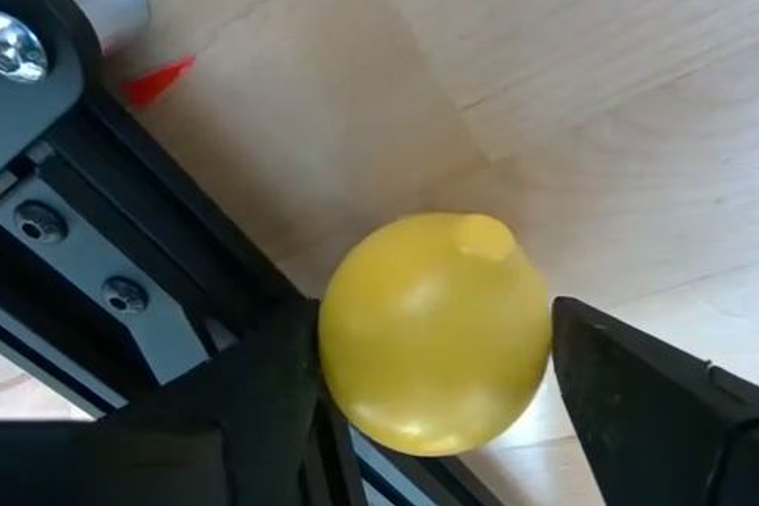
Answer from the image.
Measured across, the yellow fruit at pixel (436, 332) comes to 4.3 cm.
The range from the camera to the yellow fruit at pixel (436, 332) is 8.6 cm.
